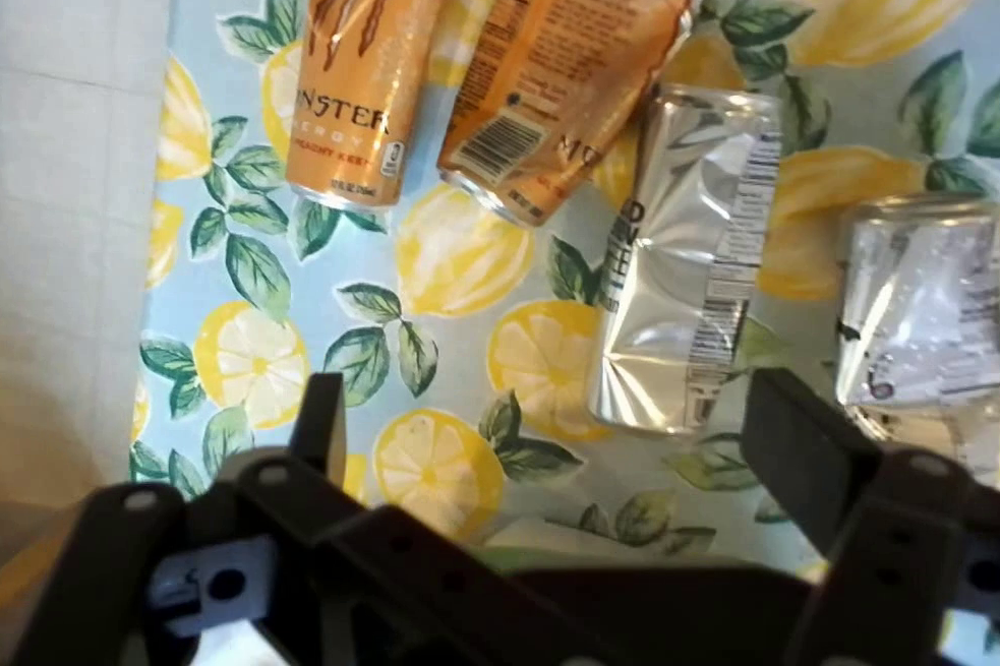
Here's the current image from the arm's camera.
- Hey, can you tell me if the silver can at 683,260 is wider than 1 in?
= Yes.
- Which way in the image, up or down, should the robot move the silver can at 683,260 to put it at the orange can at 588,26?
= up
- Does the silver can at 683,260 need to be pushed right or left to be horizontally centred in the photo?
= left
